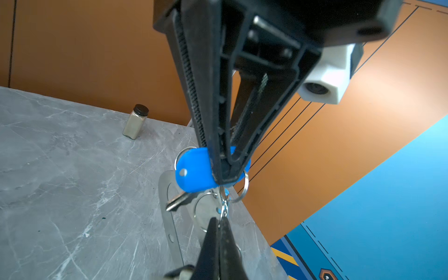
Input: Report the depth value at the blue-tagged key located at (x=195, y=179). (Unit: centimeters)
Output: 8.1 centimeters
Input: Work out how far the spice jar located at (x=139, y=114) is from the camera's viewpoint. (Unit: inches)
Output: 19.4 inches
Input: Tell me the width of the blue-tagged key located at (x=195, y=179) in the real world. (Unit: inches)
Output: 0.7 inches
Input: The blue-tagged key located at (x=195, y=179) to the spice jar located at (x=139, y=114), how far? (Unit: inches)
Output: 19.0 inches
